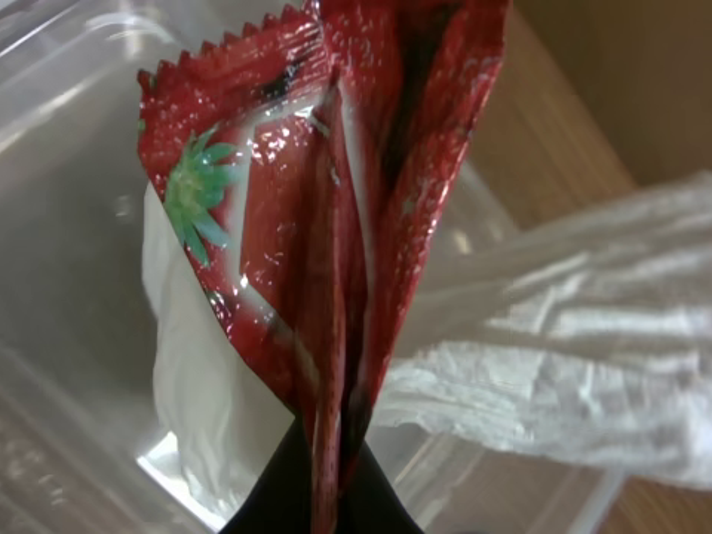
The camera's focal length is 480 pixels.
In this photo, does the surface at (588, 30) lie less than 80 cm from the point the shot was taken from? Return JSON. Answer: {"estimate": true}
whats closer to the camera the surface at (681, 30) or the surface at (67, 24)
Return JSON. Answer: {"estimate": "surface at (67, 24)"}
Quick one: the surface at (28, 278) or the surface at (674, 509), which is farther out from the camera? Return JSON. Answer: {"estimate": "surface at (674, 509)"}
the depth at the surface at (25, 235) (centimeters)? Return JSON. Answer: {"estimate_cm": 21.2}
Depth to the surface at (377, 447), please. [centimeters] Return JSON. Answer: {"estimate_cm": 26.9}
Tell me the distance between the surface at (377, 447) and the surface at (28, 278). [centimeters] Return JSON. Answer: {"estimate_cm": 19.7}
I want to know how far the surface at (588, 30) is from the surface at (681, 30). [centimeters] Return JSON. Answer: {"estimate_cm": 5.2}
